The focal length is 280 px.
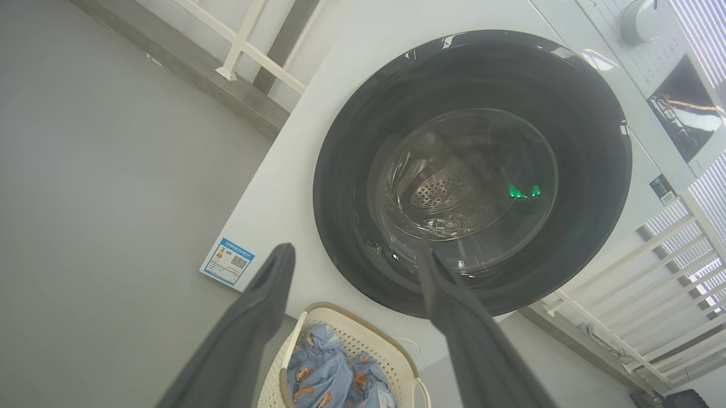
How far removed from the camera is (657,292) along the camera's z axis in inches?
56.35

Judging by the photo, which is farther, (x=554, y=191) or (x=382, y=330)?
(x=382, y=330)

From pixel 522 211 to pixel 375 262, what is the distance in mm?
270

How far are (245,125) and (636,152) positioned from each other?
1.096m

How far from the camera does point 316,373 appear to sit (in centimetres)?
48.9

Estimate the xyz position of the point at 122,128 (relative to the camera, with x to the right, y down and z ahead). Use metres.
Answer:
(-0.627, -0.197, 0.713)

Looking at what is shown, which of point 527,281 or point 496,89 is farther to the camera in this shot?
point 527,281

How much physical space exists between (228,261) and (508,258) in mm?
522

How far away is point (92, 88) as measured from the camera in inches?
28.94

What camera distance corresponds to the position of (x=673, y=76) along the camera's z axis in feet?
1.204

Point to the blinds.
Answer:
(708, 32)

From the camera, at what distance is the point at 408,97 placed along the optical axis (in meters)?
0.369

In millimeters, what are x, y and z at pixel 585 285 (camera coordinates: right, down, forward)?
(1120, 415, 1419)

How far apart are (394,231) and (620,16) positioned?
442 mm

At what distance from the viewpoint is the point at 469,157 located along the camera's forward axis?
0.469 m

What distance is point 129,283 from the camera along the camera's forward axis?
48.5 cm

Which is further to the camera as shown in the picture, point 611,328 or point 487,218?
point 611,328

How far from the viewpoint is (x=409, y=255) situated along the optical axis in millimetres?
537
